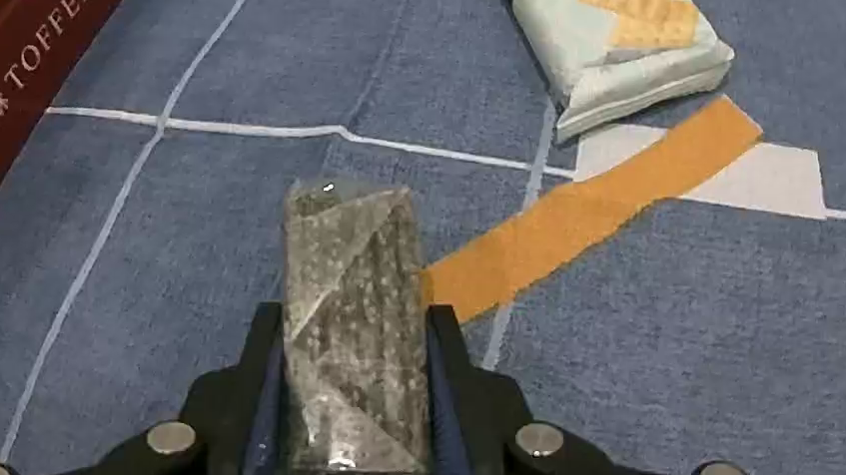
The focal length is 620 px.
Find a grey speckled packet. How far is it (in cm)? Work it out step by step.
Position in the image: (355, 308)
Edge pixels: (283, 333), (423, 329)
Size in pixels = √((423 − 283)² + (333 − 329)²) = 140 px
True size ≈ 2.6 cm
Distance from the camera = focal length × true size ÷ size in pixels = 620 × 2.6 ÷ 140 = 11.5 cm
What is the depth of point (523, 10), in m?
0.178
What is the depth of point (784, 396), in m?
0.105
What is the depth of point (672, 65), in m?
0.149
